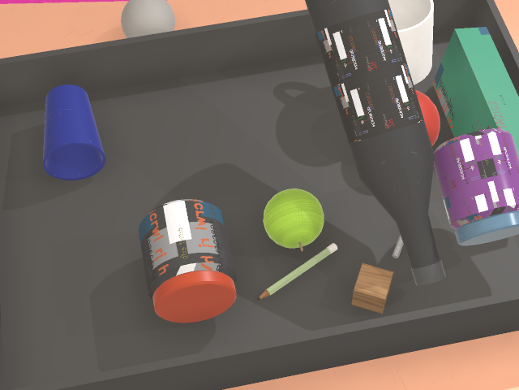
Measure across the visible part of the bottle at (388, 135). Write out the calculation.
Actual size ≈ 7.4 cm
Endpoints: (350, 147), (425, 124)
Size in the image = √((425 - 350)² + (147 - 124)²) = 78 px
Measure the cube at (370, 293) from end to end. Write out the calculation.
Actual size ≈ 4.2 cm
Endpoints: (366, 308), (378, 267)
Size in the image = √((378 - 366)² + (308 - 267)²) = 43 px
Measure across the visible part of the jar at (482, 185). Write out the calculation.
Actual size ≈ 10.8 cm
Endpoints: (469, 133), (496, 239)
Size in the image = √((496 - 469)² + (239 - 133)²) = 109 px
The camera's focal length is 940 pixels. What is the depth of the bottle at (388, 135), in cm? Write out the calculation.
Distance from the camera = focal length × actual size / size in the image = 940 × 7.4 / 78 = 89.2 cm
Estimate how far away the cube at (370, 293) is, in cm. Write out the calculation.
Distance from the camera = focal length × actual size / size in the image = 940 × 4.2 / 43 = 91.8 cm
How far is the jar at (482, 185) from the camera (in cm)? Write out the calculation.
Distance from the camera = focal length × actual size / size in the image = 940 × 10.8 / 109 = 93.1 cm
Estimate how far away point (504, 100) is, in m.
0.970
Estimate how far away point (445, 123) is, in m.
1.068
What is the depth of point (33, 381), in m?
0.904
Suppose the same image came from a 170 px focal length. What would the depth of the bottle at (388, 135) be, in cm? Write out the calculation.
Distance from the camera = focal length × actual size / size in the image = 170 × 7.4 / 78 = 16.1 cm
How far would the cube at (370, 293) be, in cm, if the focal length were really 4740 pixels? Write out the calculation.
Distance from the camera = focal length × actual size / size in the image = 4740 × 4.2 / 43 = 463.0 cm
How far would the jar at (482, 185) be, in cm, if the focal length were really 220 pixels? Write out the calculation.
Distance from the camera = focal length × actual size / size in the image = 220 × 10.8 / 109 = 21.8 cm
